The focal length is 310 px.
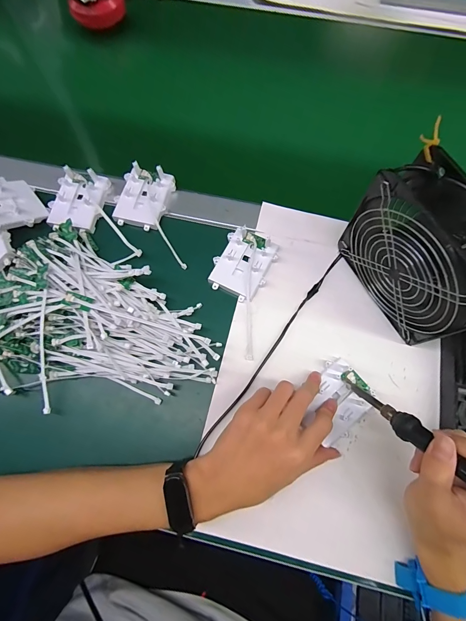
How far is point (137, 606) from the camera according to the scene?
0.40 m

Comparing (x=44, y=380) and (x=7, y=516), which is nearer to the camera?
(x=7, y=516)

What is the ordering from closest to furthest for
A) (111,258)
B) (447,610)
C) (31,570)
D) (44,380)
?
1. (447,610)
2. (44,380)
3. (111,258)
4. (31,570)

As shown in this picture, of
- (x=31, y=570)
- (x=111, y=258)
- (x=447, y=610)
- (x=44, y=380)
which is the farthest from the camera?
(x=31, y=570)

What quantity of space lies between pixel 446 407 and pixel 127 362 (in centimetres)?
35.0

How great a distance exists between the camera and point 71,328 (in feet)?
1.16

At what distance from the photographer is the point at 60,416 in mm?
338

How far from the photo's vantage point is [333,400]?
330mm

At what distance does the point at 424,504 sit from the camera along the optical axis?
0.24 m

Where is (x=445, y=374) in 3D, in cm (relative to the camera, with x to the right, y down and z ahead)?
(23.7, 7.1, 33.6)

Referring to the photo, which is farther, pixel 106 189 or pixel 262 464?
pixel 106 189

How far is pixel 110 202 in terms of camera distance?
16.74 inches

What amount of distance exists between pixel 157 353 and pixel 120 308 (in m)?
0.07

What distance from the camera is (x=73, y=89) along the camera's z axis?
2.793 feet

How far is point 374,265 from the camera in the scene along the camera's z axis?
328 mm

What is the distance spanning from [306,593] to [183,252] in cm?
50.8

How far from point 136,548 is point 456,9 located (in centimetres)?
100.8

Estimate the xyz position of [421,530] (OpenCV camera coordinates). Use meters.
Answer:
(0.156, 0.182, 0.251)

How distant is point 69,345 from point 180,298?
132 mm

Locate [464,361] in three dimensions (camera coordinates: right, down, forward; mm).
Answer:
(251, 55, 326)

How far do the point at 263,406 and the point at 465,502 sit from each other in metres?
0.17

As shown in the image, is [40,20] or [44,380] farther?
[40,20]

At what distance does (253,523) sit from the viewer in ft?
1.02
